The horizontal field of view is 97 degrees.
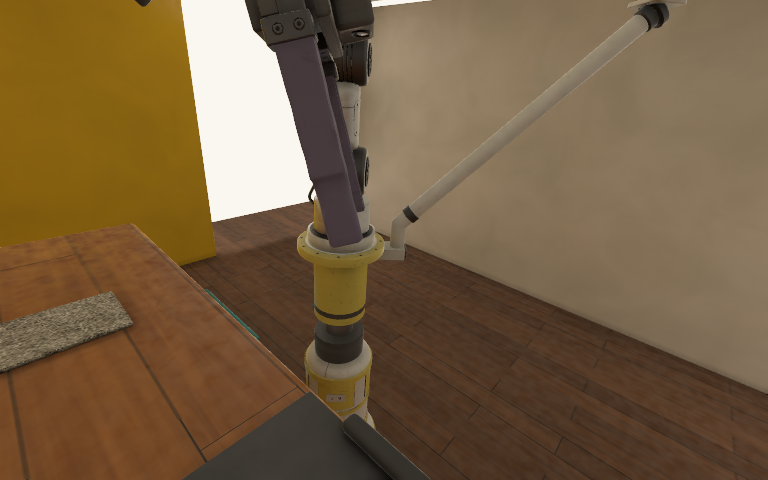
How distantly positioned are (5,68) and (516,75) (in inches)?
95.04

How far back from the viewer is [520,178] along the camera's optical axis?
2.08m

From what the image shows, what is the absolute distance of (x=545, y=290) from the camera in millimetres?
2152

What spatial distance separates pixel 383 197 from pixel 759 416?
2411mm

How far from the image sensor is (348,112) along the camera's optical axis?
22.28 inches

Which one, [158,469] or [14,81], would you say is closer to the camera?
[158,469]

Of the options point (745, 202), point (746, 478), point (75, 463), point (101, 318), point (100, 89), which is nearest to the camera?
point (75, 463)

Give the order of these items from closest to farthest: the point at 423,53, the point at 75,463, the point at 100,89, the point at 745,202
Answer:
the point at 75,463, the point at 745,202, the point at 100,89, the point at 423,53

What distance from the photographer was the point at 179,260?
2245 millimetres

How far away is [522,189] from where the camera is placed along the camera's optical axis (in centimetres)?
208.7

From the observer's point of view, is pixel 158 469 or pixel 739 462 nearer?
pixel 158 469

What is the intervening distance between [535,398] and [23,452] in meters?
1.57

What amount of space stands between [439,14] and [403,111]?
2.074 ft

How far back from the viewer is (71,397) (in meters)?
0.47

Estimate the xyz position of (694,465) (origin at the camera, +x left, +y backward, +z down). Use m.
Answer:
(-1.123, -1.240, 0.815)

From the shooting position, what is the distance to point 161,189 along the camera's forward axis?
203.5 cm

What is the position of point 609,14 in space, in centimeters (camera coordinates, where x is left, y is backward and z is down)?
(-105.7, -160.8, -105.7)

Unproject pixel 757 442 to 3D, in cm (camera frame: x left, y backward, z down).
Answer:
(-146.6, -134.7, 79.5)

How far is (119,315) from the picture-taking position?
2.023 ft

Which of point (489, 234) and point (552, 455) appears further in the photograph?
point (489, 234)

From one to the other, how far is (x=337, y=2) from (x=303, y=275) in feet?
7.15

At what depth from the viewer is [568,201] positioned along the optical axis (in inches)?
76.08

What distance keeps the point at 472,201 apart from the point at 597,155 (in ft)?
2.52
